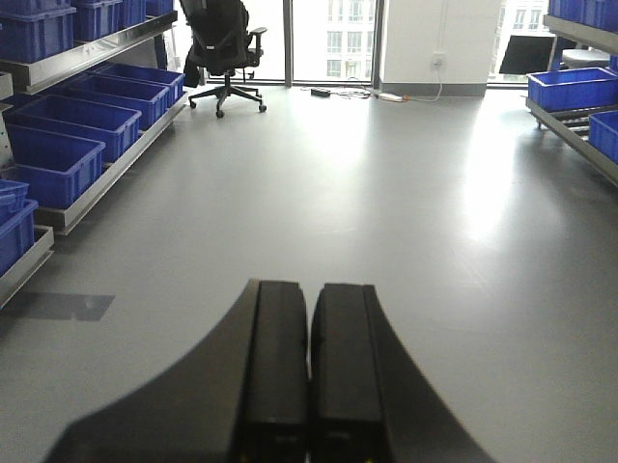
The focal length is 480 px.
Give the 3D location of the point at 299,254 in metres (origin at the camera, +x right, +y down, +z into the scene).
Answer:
(0.011, 0.180, 1.952)

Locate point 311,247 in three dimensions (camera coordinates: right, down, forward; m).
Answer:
(0.060, 0.156, 1.996)

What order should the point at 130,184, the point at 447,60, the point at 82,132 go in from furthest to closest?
1. the point at 447,60
2. the point at 130,184
3. the point at 82,132

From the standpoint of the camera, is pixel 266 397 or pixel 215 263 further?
pixel 215 263

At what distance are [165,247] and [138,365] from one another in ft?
2.204

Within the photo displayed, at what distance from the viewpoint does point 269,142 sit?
3.106 m

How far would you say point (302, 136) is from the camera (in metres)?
3.171

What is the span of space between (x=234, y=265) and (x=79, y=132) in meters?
0.926

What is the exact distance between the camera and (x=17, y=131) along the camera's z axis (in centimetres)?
197.0

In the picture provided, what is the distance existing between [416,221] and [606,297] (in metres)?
0.767

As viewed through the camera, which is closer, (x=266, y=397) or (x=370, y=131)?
(x=266, y=397)

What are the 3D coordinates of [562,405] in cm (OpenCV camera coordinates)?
(69.9, 51.5, 126.3)

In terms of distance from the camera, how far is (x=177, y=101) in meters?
2.999

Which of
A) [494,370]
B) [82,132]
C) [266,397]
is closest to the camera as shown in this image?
[266,397]

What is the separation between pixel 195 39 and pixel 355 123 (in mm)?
1262

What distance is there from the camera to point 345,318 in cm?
10.2

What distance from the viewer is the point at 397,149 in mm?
2863

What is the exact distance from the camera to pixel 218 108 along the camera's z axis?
3.520 m

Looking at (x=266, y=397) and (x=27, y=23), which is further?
(x=27, y=23)

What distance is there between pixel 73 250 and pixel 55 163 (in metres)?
0.372

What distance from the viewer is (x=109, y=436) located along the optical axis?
0.064 m

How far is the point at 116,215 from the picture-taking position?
229.8 centimetres

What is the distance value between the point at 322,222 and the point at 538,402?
3.733 ft
